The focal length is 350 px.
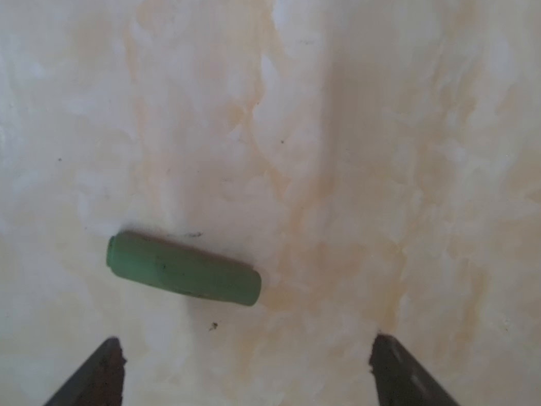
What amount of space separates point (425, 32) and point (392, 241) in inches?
3.27

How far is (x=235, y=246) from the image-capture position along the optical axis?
0.139 m

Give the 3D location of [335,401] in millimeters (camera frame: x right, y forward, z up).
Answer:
(35, 208, -101)

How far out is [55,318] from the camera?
0.433 ft

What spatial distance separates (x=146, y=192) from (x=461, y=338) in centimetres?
19.2

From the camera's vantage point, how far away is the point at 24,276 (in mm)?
120

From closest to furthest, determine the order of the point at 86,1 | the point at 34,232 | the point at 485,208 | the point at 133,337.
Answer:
the point at 86,1 < the point at 34,232 < the point at 133,337 < the point at 485,208

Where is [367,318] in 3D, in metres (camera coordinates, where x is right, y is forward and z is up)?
(0.047, 0.182, -0.052)

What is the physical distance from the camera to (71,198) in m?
0.111

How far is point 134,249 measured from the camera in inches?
4.57

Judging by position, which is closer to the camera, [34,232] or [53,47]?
[53,47]

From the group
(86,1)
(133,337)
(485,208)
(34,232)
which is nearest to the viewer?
(86,1)

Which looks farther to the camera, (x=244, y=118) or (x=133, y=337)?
(x=133, y=337)

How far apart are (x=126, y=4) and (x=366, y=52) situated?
0.078 metres

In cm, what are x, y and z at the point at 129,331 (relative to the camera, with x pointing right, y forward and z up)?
(-5.8, 14.5, -4.8)

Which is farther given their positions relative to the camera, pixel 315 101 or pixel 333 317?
pixel 333 317

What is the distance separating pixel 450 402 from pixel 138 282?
0.095 metres

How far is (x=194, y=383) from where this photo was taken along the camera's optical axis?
170 mm

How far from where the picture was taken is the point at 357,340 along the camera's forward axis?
18.8 centimetres

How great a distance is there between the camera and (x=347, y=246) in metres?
0.155

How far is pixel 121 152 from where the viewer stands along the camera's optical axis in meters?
0.108

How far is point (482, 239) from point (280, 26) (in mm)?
140

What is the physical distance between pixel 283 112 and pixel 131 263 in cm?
7.0
